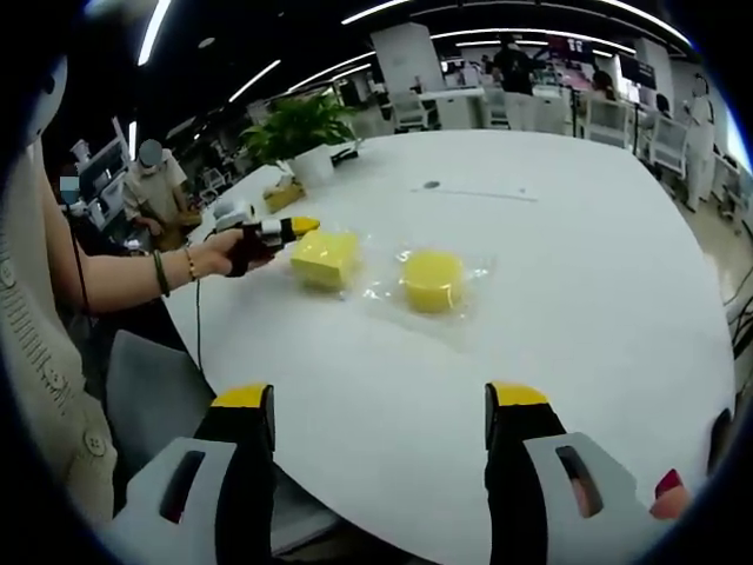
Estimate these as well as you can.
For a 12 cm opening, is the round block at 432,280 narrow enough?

yes

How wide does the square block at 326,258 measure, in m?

0.113

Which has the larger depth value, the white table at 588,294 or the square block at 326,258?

square block

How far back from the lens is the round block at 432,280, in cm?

29.1

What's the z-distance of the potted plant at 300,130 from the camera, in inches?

25.5

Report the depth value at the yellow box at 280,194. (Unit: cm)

72.1

